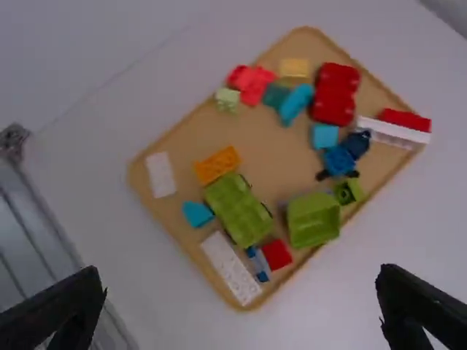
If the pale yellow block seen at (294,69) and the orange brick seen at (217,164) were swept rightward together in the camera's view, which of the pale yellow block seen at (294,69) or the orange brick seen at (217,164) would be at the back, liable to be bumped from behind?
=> the orange brick
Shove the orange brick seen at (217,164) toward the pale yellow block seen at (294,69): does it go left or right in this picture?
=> right
